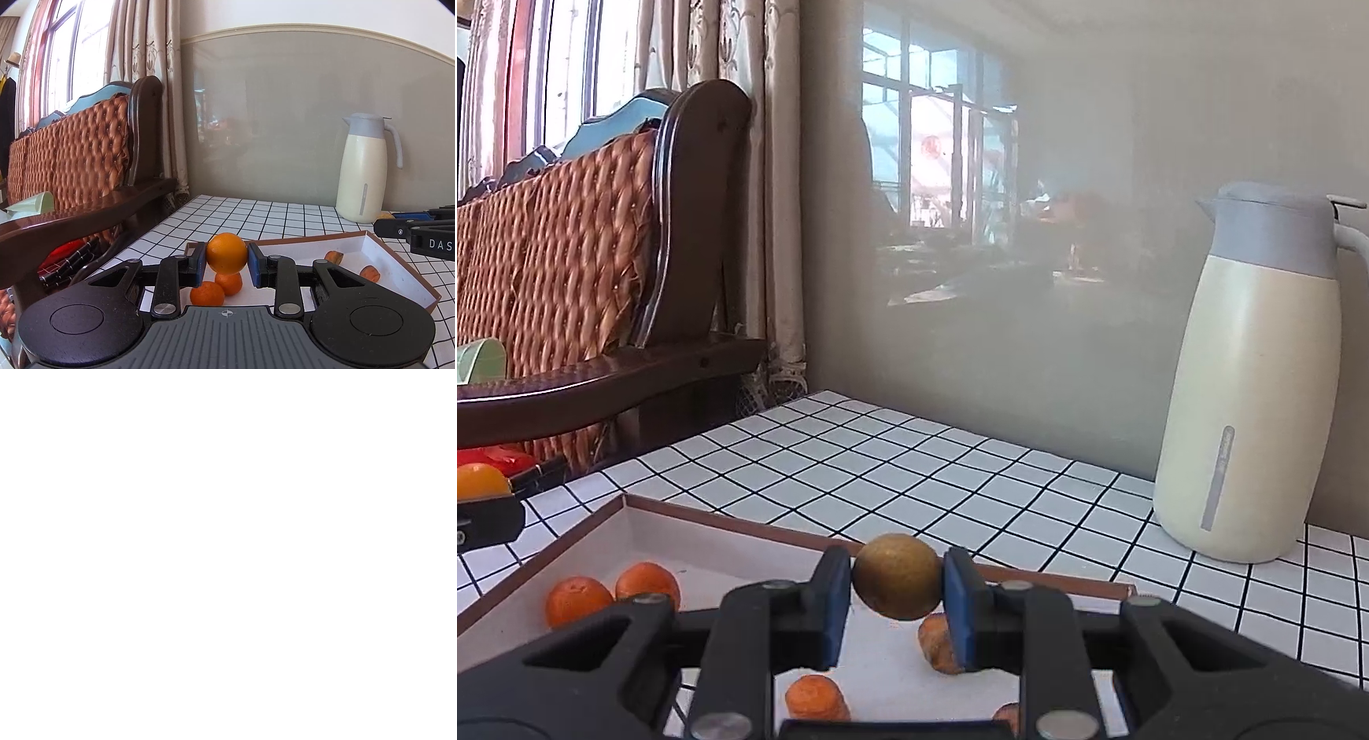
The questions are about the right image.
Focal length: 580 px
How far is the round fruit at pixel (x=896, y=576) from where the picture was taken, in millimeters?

125 mm.

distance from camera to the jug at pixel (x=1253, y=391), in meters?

0.351 m.

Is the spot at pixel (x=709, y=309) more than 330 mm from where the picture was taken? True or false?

True.

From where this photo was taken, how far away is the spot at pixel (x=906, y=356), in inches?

27.7 in.

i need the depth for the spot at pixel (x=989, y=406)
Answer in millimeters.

644 mm.

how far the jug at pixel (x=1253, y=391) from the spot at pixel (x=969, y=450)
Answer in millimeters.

291 mm.

